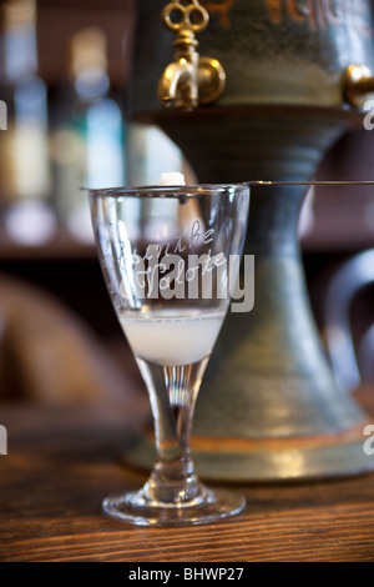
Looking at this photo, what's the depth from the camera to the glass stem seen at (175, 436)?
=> 656 mm
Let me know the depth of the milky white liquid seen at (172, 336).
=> 629 mm
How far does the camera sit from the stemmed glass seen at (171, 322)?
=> 625 mm
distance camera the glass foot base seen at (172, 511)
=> 640 mm
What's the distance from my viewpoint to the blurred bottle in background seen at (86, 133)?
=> 1852 mm
